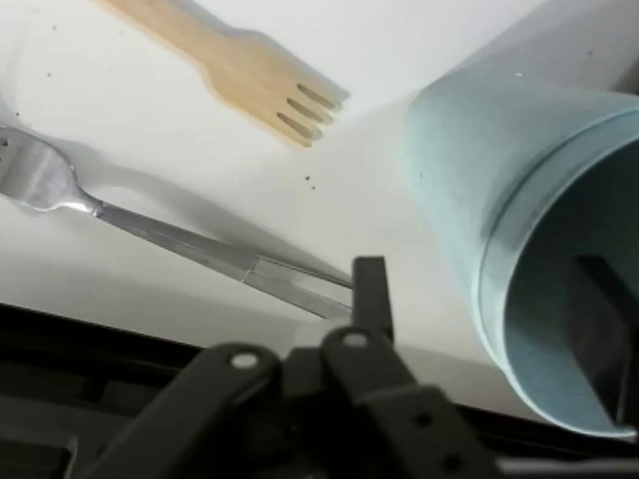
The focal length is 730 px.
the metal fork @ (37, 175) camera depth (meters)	0.281
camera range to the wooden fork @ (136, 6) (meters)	0.265
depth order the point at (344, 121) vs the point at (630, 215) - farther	point at (344, 121)
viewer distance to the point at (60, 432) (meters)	0.295
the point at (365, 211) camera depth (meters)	0.318
